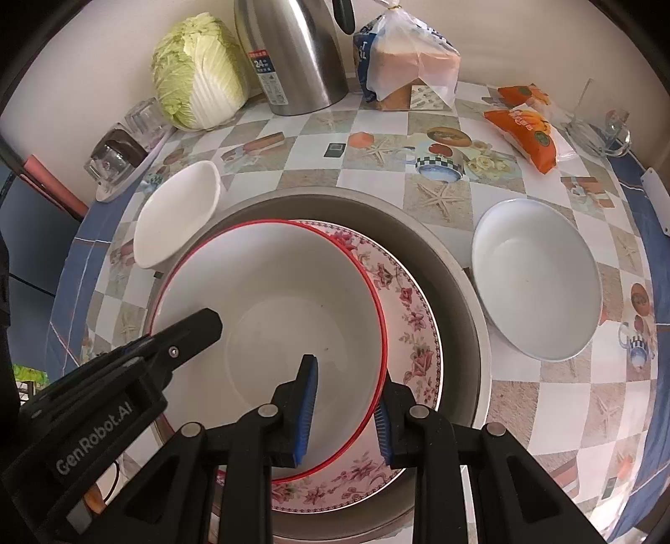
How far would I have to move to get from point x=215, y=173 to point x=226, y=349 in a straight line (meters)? Approx. 0.158 meters
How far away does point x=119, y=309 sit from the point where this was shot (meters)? Approx. 0.252 meters
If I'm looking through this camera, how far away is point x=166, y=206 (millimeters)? Approx. 225 millimeters
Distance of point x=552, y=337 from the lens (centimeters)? Approx. 14.7 centimeters
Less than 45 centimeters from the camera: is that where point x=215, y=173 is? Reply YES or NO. YES
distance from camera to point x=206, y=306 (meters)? Approx. 0.136 meters
